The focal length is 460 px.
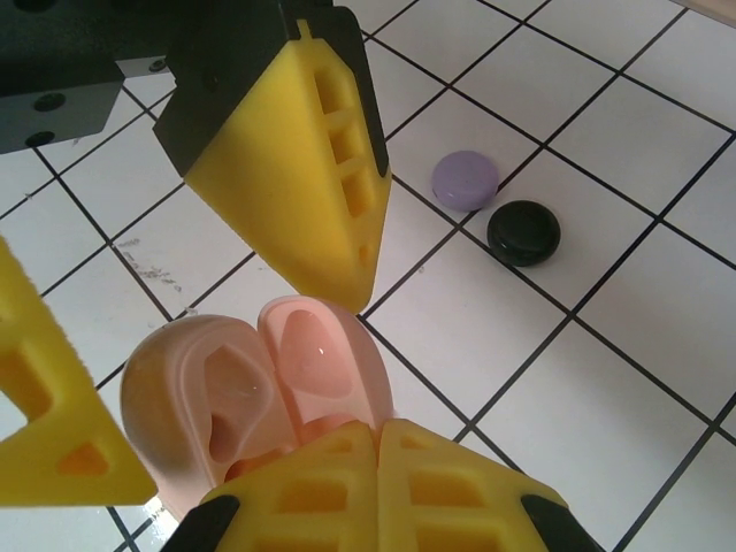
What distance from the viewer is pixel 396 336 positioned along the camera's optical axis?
31.1cm

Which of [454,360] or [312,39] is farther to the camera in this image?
[454,360]

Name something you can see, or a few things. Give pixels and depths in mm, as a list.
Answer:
- pink charging case [311,345]: 87 mm

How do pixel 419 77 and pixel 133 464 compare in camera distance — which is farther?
pixel 419 77

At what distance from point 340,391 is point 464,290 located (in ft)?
0.80

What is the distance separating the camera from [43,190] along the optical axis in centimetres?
40.4

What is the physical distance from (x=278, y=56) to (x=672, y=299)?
30.7cm

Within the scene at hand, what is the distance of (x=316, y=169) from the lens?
10.0cm

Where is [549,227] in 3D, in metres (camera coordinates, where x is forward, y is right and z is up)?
(0.309, 0.124, 0.037)

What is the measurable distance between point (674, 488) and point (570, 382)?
0.08 m

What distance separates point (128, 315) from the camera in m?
0.34

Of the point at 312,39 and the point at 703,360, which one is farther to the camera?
the point at 703,360

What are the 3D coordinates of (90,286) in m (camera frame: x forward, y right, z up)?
(0.357, -0.220, -0.005)

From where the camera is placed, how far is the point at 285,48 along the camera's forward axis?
3.56 inches

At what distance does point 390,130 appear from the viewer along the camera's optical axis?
38.3cm

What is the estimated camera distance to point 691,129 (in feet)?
1.14

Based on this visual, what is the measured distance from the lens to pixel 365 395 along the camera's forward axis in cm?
8.4

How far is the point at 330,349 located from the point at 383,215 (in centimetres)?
4.4
